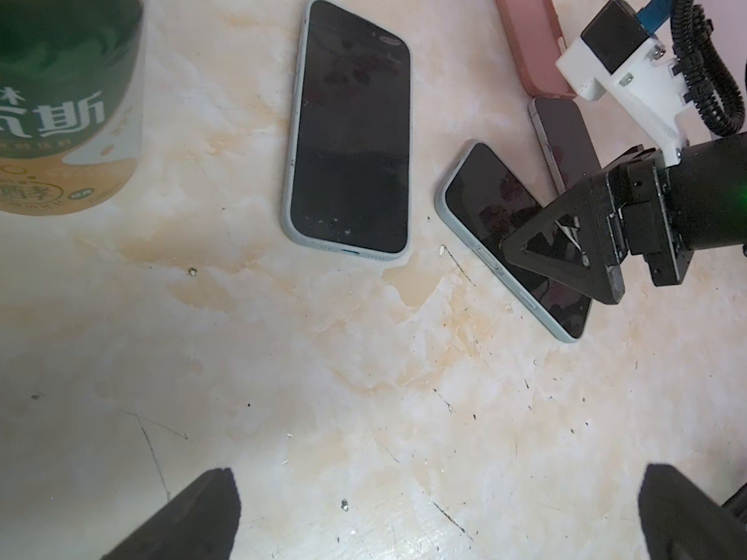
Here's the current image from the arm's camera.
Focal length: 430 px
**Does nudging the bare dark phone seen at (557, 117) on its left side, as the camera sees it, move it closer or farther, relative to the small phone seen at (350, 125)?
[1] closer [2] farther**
2

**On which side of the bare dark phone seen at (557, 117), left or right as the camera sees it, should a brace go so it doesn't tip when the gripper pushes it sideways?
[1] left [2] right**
2

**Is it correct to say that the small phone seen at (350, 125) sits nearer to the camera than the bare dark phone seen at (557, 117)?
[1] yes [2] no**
1

